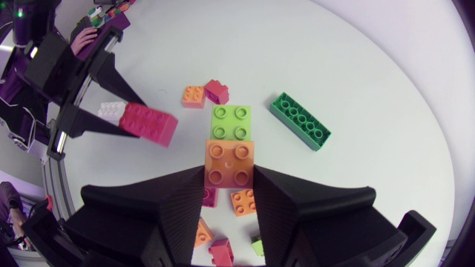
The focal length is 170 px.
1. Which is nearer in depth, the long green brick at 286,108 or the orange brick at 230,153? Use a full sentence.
Depth-wise, of the long green brick at 286,108 and the orange brick at 230,153, the nearer is the orange brick.
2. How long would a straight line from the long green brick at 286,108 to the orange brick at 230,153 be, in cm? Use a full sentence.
The distance of the long green brick at 286,108 from the orange brick at 230,153 is about 15.1 centimetres.
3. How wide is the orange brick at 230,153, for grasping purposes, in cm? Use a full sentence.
The true width of the orange brick at 230,153 is 3.2 centimetres.
